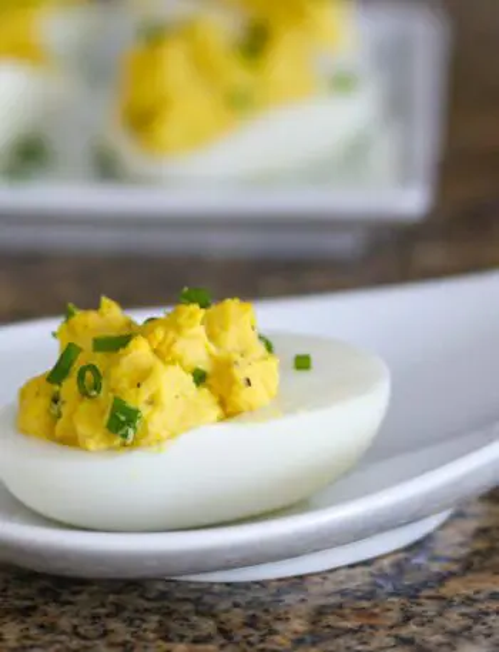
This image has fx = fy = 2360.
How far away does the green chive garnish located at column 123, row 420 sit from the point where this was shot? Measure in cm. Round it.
31 cm
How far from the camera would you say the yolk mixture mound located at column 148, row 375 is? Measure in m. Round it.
0.31 m
